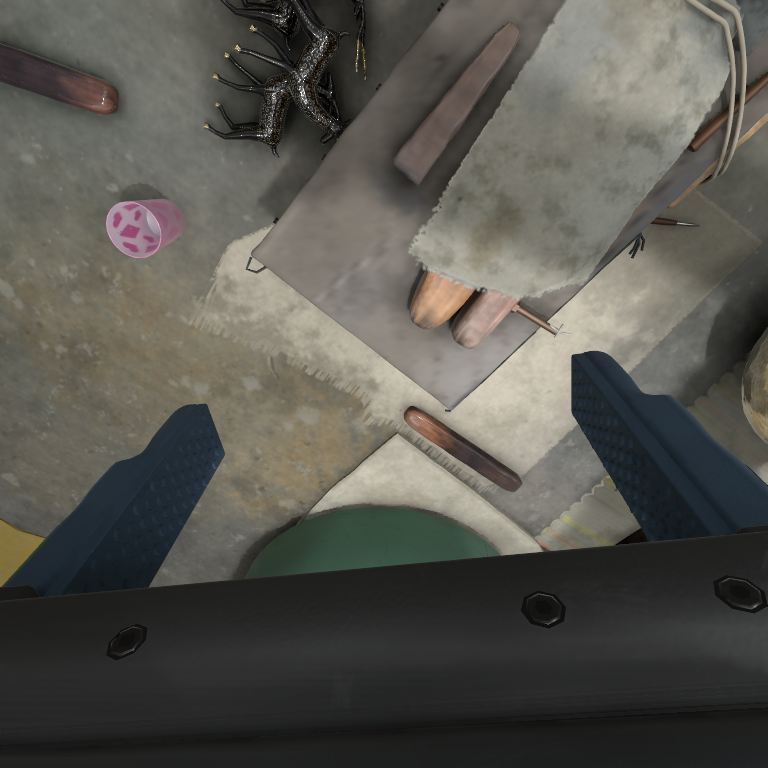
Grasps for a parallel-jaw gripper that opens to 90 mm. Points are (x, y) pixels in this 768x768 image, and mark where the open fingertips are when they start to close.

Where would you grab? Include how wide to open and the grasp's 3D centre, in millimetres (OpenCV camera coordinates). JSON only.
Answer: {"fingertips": [[447, 460], [477, 431]], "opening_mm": 70, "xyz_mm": [121, 96, 758]}

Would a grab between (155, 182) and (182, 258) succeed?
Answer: Yes

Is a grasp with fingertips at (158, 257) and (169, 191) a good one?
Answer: No

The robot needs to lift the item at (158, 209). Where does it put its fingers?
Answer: [[142, 183], [183, 257]]

